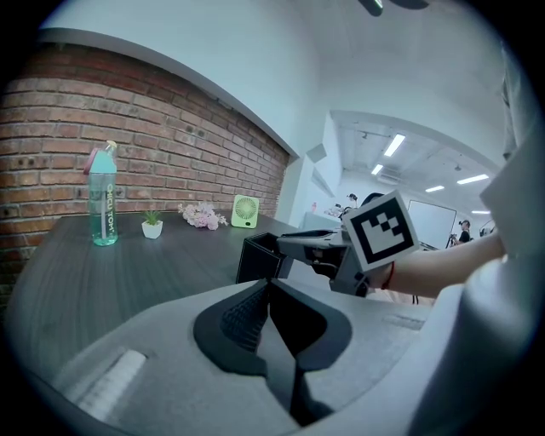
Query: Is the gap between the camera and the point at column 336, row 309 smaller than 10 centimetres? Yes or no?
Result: yes
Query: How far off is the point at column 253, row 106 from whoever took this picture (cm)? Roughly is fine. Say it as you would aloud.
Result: sixty-five centimetres
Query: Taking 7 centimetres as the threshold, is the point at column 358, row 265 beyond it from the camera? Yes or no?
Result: yes
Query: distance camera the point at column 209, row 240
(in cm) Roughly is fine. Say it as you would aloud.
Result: forty-four centimetres
